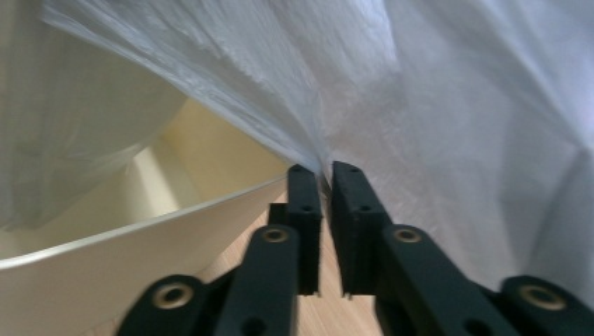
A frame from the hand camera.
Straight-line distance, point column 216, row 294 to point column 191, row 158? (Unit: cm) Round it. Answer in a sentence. Point column 216, row 294 and point column 191, row 158 are 24 centimeters apart.
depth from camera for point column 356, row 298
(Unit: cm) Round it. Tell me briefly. The depth of point column 356, row 298 is 29 centimeters.
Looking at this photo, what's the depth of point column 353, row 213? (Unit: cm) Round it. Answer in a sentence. Judging by eye, point column 353, row 213 is 7 centimeters from the camera.
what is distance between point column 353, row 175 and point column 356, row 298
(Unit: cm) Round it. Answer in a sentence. The distance of point column 353, row 175 from point column 356, row 298 is about 24 centimeters.
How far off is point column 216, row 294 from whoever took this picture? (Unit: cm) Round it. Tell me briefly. Point column 216, row 294 is at a depth of 6 centimeters.
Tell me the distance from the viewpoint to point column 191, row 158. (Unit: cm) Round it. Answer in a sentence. Judging by eye, point column 191, row 158 is 28 centimeters from the camera.
